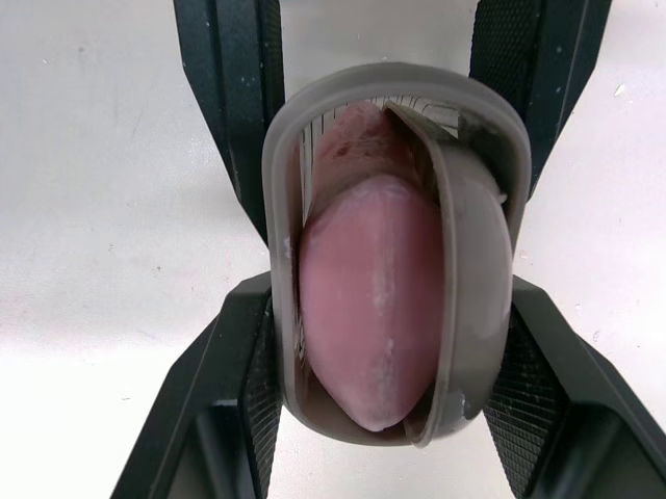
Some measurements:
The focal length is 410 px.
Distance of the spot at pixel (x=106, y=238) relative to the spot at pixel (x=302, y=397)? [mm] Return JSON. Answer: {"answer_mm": 98}
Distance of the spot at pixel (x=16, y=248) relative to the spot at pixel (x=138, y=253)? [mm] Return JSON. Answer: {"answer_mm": 41}
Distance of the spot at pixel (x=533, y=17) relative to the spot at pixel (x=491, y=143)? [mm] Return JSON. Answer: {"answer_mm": 22}
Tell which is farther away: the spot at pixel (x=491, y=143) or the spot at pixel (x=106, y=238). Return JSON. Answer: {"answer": "spot at pixel (x=106, y=238)"}
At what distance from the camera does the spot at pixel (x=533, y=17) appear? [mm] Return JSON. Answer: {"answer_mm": 69}
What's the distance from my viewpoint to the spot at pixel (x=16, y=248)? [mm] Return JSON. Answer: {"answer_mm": 134}
